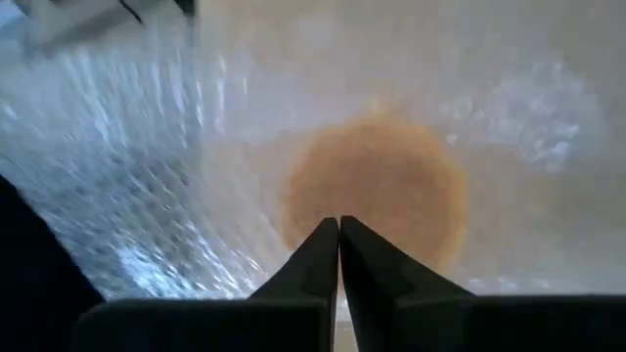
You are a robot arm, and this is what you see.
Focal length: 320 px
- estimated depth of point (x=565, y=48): 22.0 cm
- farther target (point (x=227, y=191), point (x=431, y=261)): Point (x=227, y=191)
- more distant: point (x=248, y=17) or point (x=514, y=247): Point (x=248, y=17)
